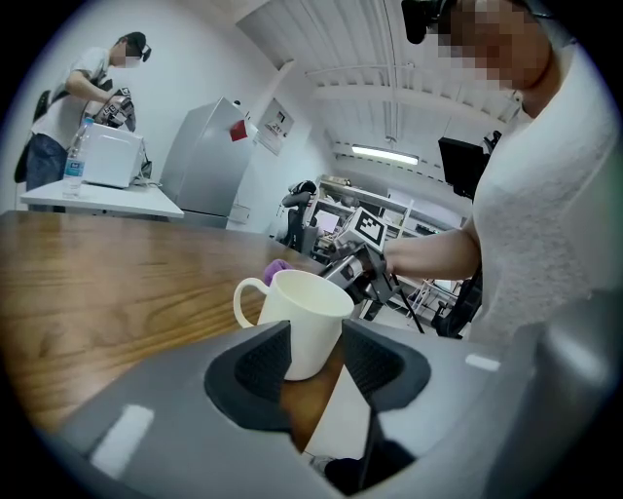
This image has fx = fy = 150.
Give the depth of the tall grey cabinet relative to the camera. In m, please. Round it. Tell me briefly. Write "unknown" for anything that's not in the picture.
Somewhere near 0.8 m.

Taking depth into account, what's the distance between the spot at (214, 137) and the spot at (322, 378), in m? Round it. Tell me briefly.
About 1.4 m.

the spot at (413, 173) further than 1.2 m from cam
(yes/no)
yes

